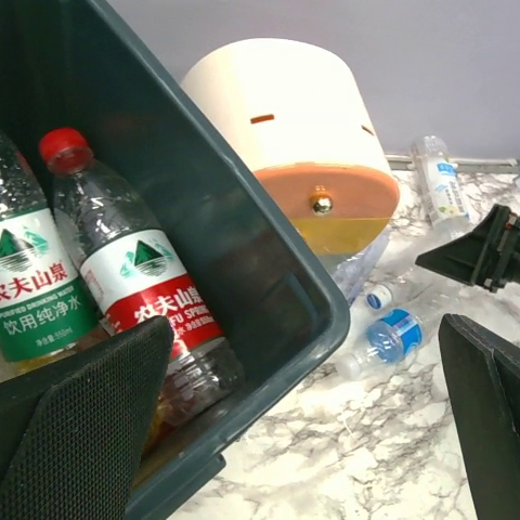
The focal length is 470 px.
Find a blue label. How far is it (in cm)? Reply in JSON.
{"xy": [401, 320], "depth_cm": 62.1}
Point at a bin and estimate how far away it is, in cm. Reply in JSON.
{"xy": [53, 60], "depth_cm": 32.2}
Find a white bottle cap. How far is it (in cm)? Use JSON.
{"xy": [378, 298], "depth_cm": 66.0}
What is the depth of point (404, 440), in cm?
61.3
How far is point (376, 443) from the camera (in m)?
0.59
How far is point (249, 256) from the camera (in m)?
0.28
